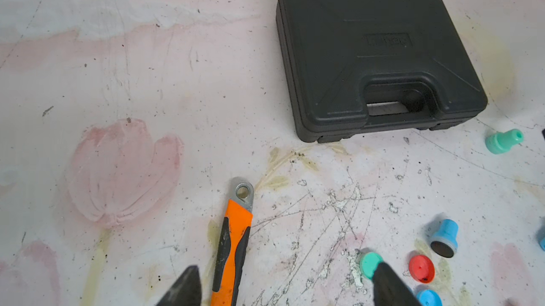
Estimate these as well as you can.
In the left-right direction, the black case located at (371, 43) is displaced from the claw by 9.9 centimeters to the right.
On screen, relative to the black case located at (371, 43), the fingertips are lower.
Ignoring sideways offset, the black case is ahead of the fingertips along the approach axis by 28.0 centimeters.
